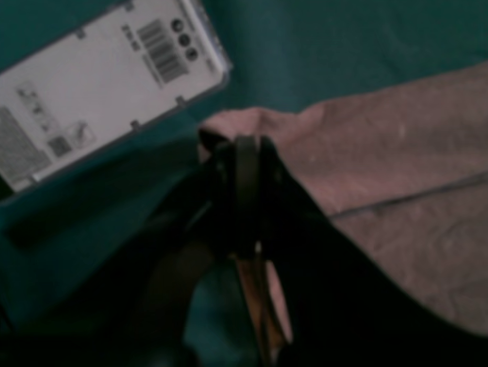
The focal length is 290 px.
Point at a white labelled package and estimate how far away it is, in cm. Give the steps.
Pixel: (87, 91)
Edge pixels: (54, 42), (108, 145)
Size in the image = √((108 − 54)² + (145 − 42)²) = 116 px
Real size ≈ 4.4 cm
Depth = focal length × real size / size in the image = 290 × 4.4 / 116 = 11.0 cm
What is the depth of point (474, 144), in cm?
16.0
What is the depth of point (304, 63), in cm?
14.4
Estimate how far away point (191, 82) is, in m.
0.12
